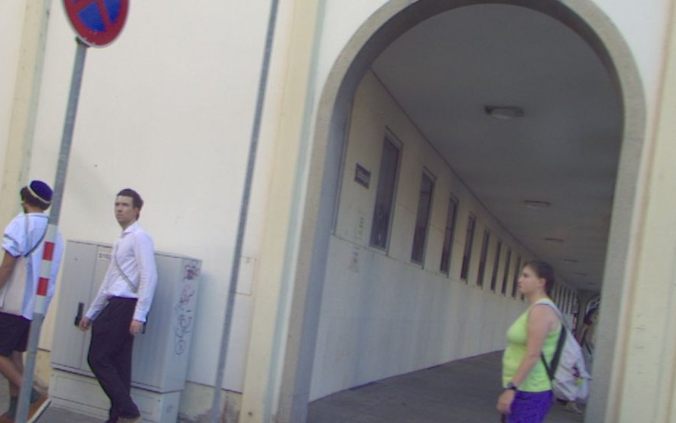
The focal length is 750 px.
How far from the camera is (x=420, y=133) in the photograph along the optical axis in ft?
39.3

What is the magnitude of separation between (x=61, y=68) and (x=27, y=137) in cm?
71

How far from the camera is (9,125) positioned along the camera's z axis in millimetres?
7106

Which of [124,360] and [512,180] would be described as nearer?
[124,360]

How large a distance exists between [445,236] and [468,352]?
19.2 feet

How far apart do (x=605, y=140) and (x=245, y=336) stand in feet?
22.7

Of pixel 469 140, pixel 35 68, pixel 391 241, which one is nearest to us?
pixel 35 68

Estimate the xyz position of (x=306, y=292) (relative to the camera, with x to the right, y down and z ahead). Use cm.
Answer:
(-26, 63, 602)

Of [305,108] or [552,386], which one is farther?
[305,108]

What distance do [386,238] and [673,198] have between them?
5.67 meters

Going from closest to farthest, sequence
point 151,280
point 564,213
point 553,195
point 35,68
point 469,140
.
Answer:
point 151,280 → point 35,68 → point 469,140 → point 553,195 → point 564,213

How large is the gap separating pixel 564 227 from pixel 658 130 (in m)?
16.6

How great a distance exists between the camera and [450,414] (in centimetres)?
908

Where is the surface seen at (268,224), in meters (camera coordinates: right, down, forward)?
(-0.58, 0.11, 6.17)

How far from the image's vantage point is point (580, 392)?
4.80 meters

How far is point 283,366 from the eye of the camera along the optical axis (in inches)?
238

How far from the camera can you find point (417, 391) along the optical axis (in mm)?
10756

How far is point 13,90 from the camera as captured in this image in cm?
715

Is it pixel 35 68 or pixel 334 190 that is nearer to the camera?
pixel 334 190

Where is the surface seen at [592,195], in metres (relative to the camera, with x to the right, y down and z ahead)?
(4.96, -0.27, 15.58)

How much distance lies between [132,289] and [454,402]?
19.8 feet

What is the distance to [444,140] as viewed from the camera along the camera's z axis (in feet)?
40.5

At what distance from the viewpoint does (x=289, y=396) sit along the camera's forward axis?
19.5 ft
